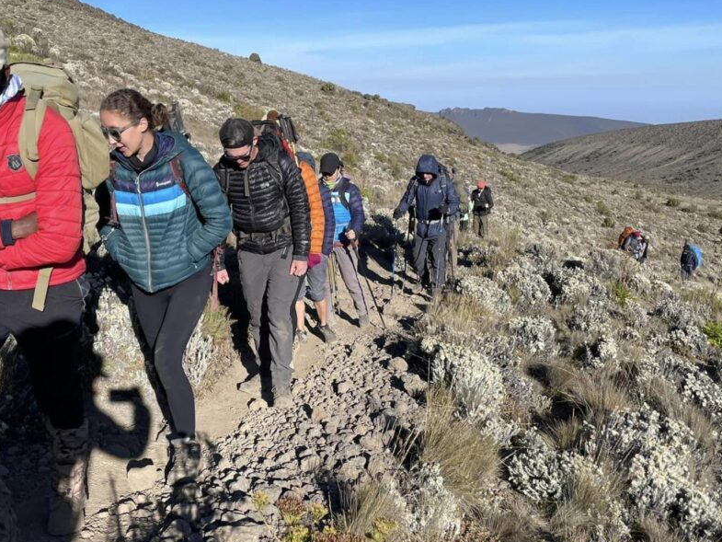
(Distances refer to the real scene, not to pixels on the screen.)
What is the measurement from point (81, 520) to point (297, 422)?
5.26ft

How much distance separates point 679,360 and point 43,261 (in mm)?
6248

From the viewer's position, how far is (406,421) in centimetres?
395

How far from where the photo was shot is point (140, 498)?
3151mm

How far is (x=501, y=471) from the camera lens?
12.5 ft

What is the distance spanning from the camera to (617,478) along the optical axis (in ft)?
11.9

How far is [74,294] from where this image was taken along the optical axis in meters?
2.47

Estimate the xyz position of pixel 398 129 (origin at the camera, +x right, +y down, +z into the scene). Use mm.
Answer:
(1939, -7363, 27700)

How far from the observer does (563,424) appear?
14.3 feet

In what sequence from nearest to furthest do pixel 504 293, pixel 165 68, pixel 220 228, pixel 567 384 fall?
pixel 220 228 → pixel 567 384 → pixel 504 293 → pixel 165 68

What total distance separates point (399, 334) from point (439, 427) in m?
2.21

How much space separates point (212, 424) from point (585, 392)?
321 cm

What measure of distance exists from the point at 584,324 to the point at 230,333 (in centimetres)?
427

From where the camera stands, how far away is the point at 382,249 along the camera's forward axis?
1019 centimetres

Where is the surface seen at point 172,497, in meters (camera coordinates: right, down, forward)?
(-1.13, 1.36, 3.20)

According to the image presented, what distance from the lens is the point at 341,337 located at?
6.00m

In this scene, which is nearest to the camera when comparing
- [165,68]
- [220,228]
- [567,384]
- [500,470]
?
[220,228]

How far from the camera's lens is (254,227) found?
3973mm

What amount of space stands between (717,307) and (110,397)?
1066cm

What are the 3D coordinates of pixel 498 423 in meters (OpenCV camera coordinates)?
(1.03, 1.15, 4.08)

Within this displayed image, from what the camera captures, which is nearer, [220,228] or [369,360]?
[220,228]

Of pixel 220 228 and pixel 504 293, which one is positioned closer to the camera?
pixel 220 228

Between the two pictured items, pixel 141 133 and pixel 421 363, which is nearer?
pixel 141 133
